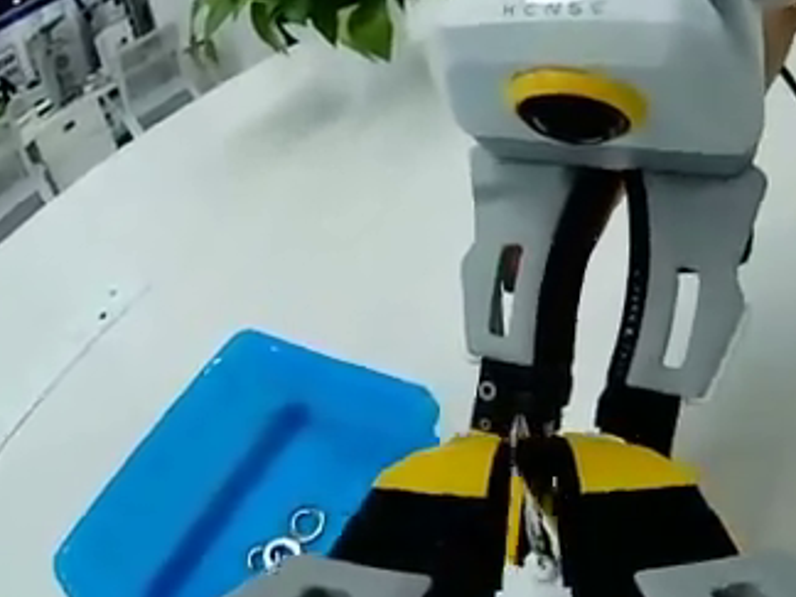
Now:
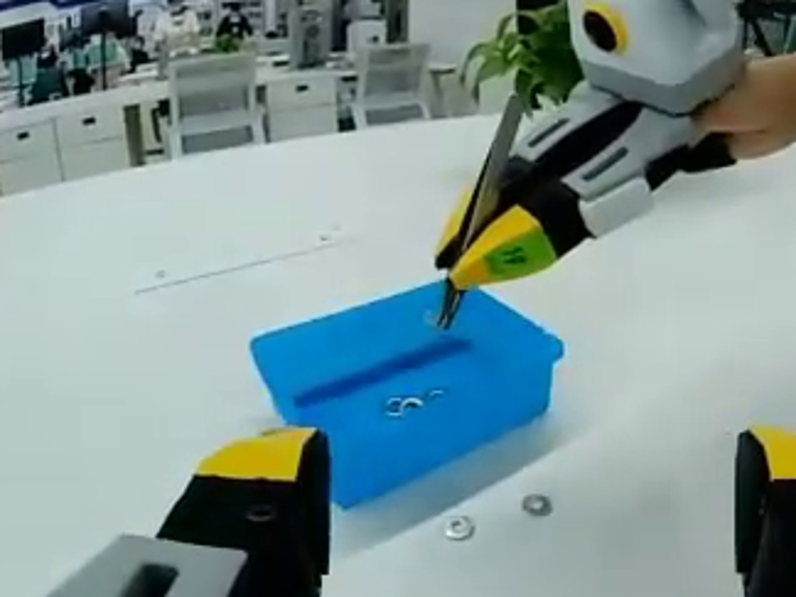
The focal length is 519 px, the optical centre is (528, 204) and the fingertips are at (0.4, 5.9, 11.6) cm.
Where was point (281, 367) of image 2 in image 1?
[97, 579]
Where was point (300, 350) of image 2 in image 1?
[107, 539]
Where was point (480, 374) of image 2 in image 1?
[340, 458]
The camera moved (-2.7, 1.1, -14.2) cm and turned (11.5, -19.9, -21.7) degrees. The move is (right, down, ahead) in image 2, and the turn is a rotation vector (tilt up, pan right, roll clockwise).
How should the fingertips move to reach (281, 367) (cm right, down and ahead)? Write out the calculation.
In image 1: (97, 579)
Lens distortion: too large to triangulate
Depth ≈ 30.2 cm
Right of the camera ≈ -16.3 cm
Down from the camera ≈ 10.7 cm
From the fingertips = (right, down, depth) - fingertips = (-16.3, 10.7, 30.2) - (0.4, 5.9, 11.6) = (-16.7, 4.8, 18.6) cm
If I closed now, would that point be between the fingertips? no
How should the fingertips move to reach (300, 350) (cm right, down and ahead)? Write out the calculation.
In image 1: (107, 539)
Lens distortion: too large to triangulate
Depth ≈ 31.2 cm
Right of the camera ≈ -15.1 cm
Down from the camera ≈ 9.7 cm
From the fingertips = (right, down, depth) - fingertips = (-15.1, 9.7, 31.2) - (0.4, 5.9, 11.6) = (-15.5, 3.8, 19.6) cm
If I closed now, would that point be between the fingertips? no
